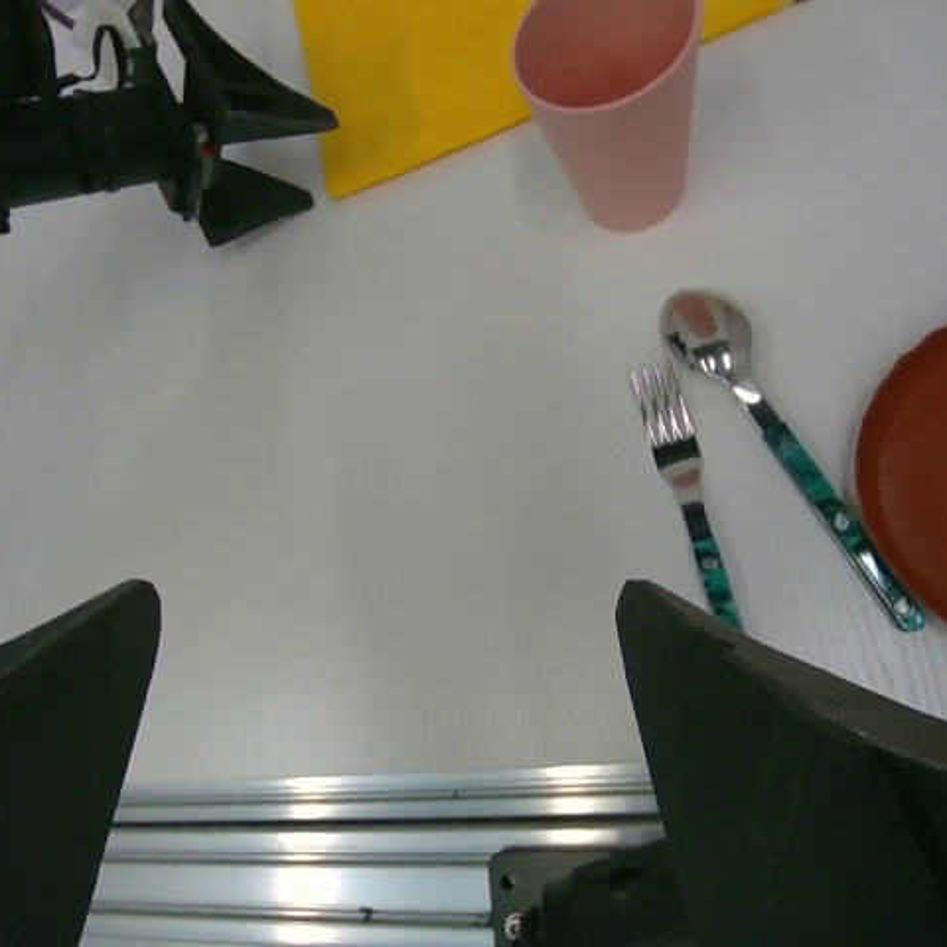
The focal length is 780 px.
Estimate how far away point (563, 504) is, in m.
0.437
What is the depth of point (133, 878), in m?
0.482
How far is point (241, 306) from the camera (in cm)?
55.8
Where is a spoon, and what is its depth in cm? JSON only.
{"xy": [705, 326], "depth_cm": 42.4}
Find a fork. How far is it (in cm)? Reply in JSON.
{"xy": [655, 385], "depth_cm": 43.3}
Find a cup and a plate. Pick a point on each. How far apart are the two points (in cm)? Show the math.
Cup: pixel (604, 68), depth: about 40.8 cm
Plate: pixel (946, 448), depth: about 36.7 cm
Offset across the image: about 25.5 cm
Depth offset = 40.8 - 36.7 = 4.1 cm
Straight-line distance = sqrt(offset across the image^2 + depth offset^2) = sqrt(25.5^2 + 4.1^2) = 25.8 cm
